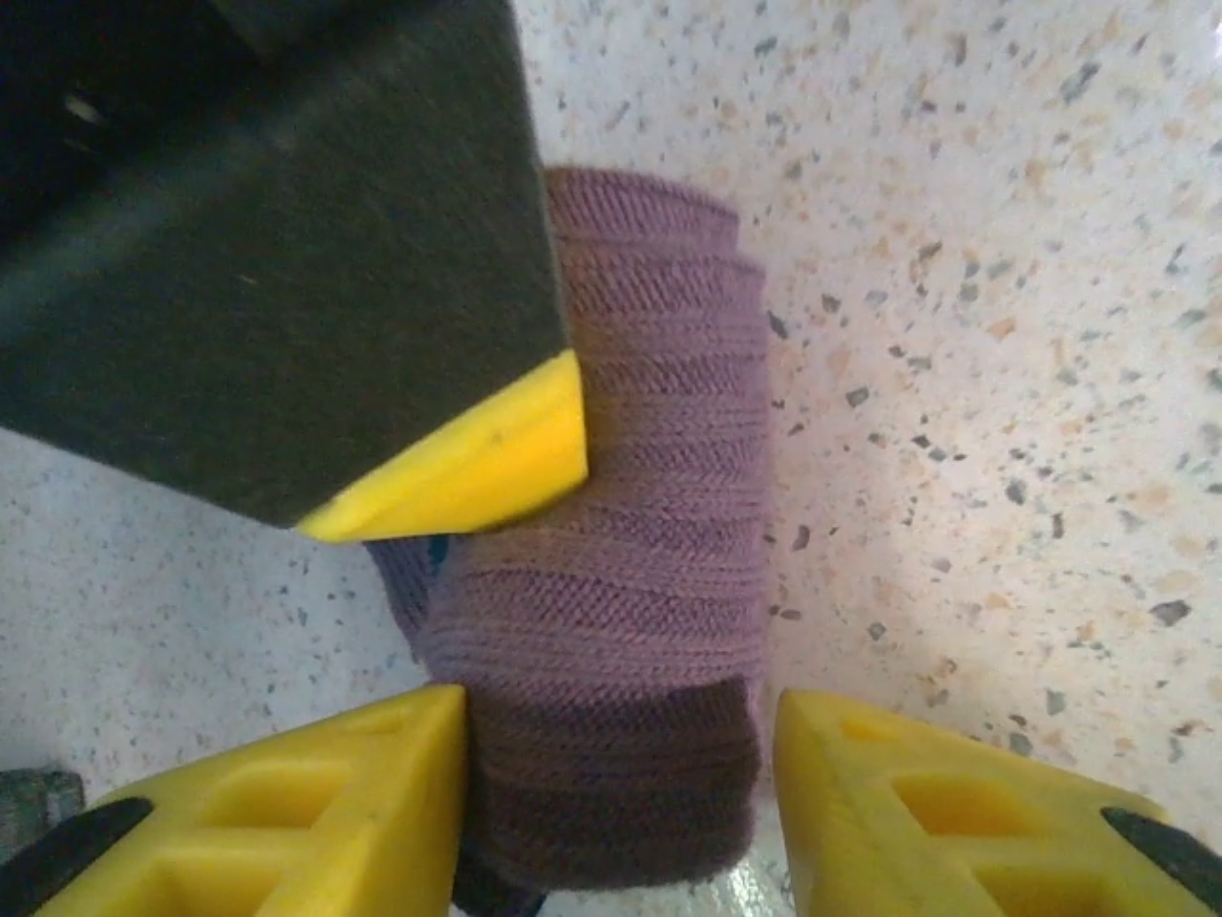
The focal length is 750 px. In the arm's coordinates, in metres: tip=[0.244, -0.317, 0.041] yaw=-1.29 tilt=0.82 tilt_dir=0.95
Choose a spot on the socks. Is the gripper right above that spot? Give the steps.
Socks: pixel (640, 575)
Where the gripper would land: (621, 730)
Offset right in the picture ~ 0.007 m
Offset up in the picture ~ 0.020 m
Picture right, in the arm's axes = (cos(yaw), sin(yaw)) = (cos(-1.29), sin(-1.29)) = (0.277, -0.961)
Picture up, in the arm's axes = (-sin(yaw), cos(yaw)) = (0.961, 0.277)
Move = offset right * picture right + offset up * picture up = 0.007 * (0.277, -0.961) + 0.020 * (0.961, 0.277) = (0.021, -0.001) m
Goal = tip + move = (0.244, -0.317) + (0.021, -0.001) = (0.265, -0.318) m
Distance to move = sqrt(0.021**2 + (-0.001)**2) = 0.021 m
Lined up (within 0.02 m)? 0.021 >= 0.02, so no
